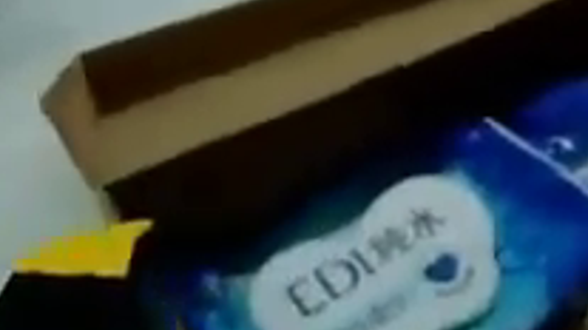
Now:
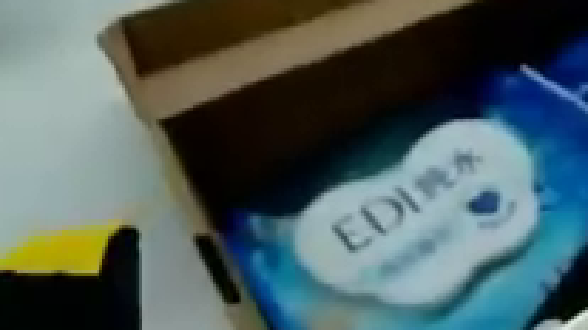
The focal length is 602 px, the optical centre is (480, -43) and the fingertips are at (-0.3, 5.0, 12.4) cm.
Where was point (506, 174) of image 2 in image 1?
[466, 236]
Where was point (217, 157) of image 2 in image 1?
[174, 209]
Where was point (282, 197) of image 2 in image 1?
[238, 255]
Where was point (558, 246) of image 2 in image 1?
[517, 315]
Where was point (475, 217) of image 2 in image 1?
[432, 284]
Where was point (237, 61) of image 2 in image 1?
[200, 102]
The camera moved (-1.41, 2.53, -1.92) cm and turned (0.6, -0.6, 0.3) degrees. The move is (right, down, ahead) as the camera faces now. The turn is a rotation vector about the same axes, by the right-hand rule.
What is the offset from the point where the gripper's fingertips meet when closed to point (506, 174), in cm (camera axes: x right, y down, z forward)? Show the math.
Same point in image 1: (466, 236)
Lens distortion: too large to triangulate
Depth ≈ 25.5 cm
Right of the camera ≈ 1.1 cm
Down from the camera ≈ 9.6 cm
From the fingertips = (right, down, depth) − fingertips = (1.1, 9.6, 25.5) − (-0.3, 5.0, 12.4) = (1.4, 4.6, 13.1) cm
Is that point where the fingertips would close? no
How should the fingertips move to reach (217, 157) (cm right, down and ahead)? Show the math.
Same point in image 1: (174, 209)
Lens distortion: too large to triangulate
Depth ≈ 22.2 cm
Right of the camera ≈ -10.9 cm
Down from the camera ≈ 8.3 cm
From the fingertips = (right, down, depth) − fingertips = (-10.9, 8.3, 22.2) − (-0.3, 5.0, 12.4) = (-10.6, 3.3, 9.8) cm
Is that point where the fingertips would close? no
